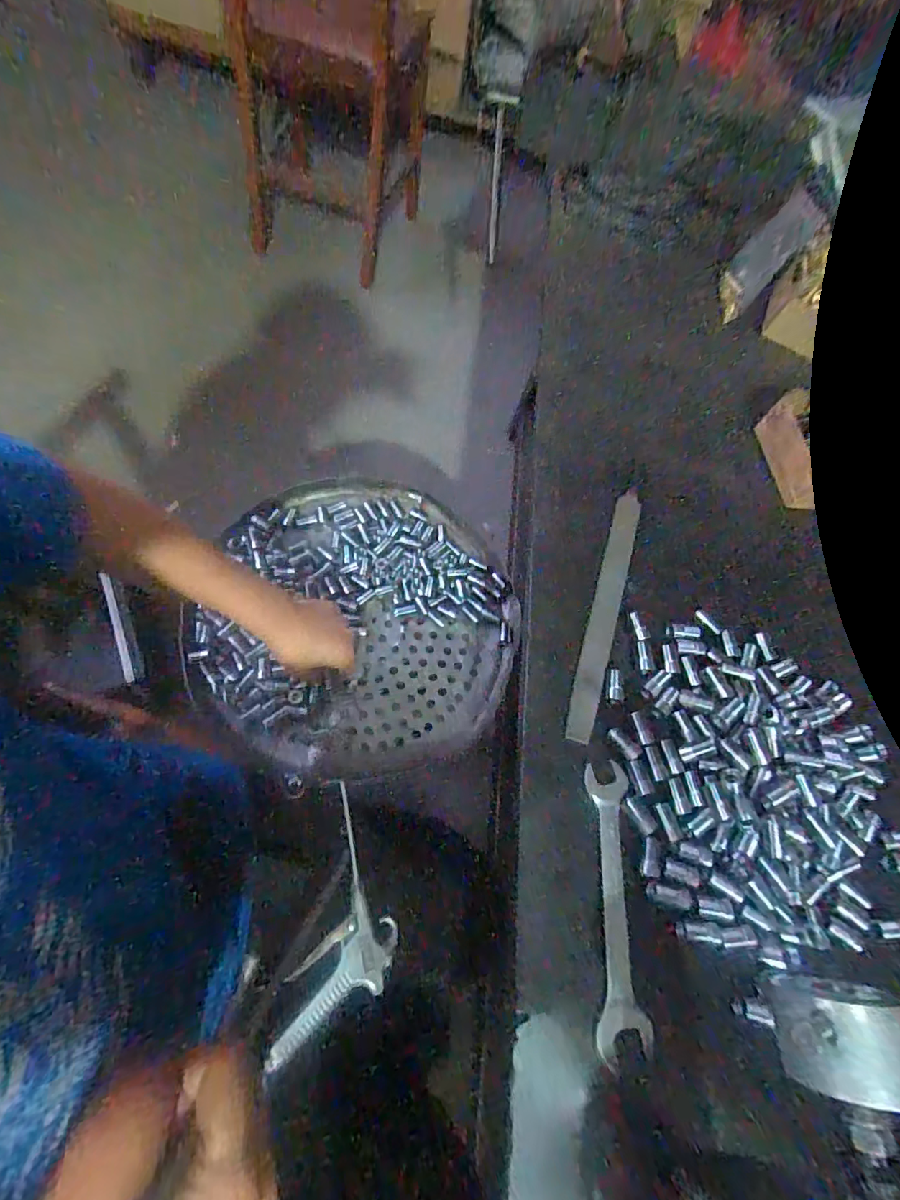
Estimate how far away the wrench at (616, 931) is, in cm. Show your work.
Edge pixels: (597, 774), (609, 1066)
True span parallel to the image plane ≈ 20.2 cm
Apparent span = sqrt((609 - 597)^2 + (1066 - 774)^2) = 292 px
Focal length ≈ 510 px
Distance = focal length * true span / apparent span = 510 * 20.2 / 292 = 35.3 cm
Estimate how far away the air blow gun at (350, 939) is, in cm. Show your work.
Edge pixels: (346, 788), (265, 1077)
True span parallel to the image plane ≈ 26.0 cm
Apparent span = sqrt((346 - 265)^2 + (1077 - 788)^2) = 300 px
Distance = focal length * true span / apparent span = 510 * 26.0 / 300 = 44.2 cm
